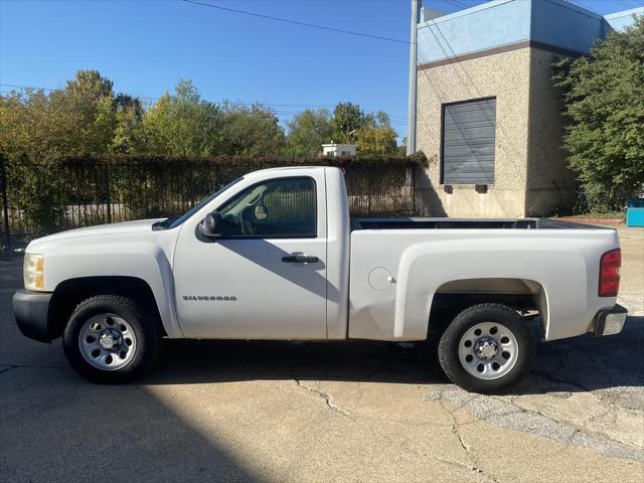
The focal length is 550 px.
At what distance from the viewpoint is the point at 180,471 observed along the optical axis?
3.45 metres

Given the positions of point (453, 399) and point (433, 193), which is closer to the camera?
point (453, 399)

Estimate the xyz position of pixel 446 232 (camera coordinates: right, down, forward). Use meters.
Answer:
(1.03, -0.07, 4.58)

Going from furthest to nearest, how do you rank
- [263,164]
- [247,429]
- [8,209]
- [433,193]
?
[433,193]
[263,164]
[8,209]
[247,429]

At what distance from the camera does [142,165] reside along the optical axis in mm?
16375

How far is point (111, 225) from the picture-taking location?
5.35 meters

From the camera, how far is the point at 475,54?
2242 cm

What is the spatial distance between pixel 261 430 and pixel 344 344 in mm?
2207

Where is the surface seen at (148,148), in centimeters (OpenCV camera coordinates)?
(-1180, -633, 3747)

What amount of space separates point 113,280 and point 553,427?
3778mm

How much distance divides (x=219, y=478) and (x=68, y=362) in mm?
2466

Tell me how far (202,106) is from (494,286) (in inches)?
1464

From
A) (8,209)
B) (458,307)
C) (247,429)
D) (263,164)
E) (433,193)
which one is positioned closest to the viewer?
(247,429)

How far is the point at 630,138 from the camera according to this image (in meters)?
18.6

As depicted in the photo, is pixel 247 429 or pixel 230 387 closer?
pixel 247 429

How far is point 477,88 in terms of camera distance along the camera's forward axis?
22.6 metres

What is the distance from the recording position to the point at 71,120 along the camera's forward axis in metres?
28.1

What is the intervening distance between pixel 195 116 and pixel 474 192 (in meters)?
22.4

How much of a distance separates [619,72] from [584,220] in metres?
5.30

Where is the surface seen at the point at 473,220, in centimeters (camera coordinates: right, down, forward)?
(157, -21, 573)

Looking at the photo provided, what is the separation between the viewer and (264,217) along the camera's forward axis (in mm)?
4766

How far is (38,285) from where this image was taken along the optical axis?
4793mm

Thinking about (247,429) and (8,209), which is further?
(8,209)
